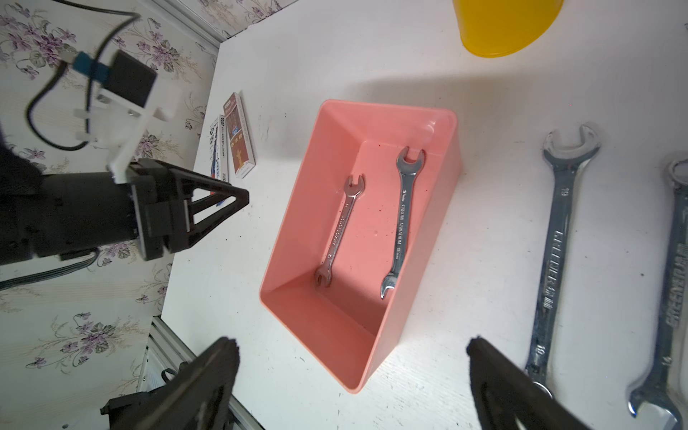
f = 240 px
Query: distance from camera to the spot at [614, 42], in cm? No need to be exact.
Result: 21
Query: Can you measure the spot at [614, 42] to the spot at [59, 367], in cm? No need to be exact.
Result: 100
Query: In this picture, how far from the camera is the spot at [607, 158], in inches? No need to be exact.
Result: 8
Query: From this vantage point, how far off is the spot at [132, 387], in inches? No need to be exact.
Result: 25
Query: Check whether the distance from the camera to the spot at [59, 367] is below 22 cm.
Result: No.
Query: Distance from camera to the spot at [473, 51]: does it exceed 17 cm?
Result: Yes.
